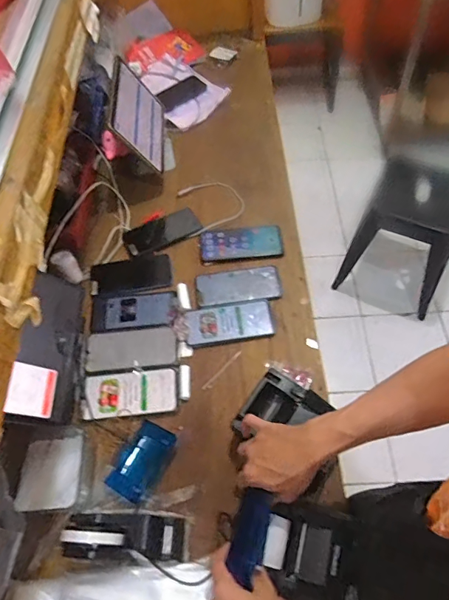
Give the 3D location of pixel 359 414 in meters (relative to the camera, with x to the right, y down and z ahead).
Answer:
(0.157, 0.133, 0.492)

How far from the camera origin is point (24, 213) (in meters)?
0.458

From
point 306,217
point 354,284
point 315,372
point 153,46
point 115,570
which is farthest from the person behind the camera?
point 306,217

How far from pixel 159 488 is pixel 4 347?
14.36 inches

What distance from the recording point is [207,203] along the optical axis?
924 millimetres

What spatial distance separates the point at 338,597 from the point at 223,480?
21.3 cm

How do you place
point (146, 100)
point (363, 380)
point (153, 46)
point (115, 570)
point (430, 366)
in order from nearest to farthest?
point (430, 366), point (115, 570), point (146, 100), point (153, 46), point (363, 380)

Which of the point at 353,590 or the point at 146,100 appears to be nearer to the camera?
the point at 353,590

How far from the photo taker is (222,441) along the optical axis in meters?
0.690

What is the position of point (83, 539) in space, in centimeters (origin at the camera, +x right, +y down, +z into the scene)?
(-17.7, 30.0, 55.0)

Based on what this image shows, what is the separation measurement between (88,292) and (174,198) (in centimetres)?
28.4

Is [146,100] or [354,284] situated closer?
[146,100]

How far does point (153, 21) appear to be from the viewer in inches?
49.31

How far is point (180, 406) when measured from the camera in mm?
715

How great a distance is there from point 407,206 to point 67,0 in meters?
1.051

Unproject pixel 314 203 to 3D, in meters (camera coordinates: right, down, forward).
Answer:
(0.412, -0.443, 1.919)

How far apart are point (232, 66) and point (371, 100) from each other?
4.356 ft

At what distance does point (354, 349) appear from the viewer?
1519 mm

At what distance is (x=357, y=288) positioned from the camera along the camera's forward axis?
5.462ft

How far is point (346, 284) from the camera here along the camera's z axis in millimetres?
1667

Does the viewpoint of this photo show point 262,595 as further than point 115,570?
No

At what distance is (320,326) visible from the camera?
1.574 m

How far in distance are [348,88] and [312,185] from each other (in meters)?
0.616
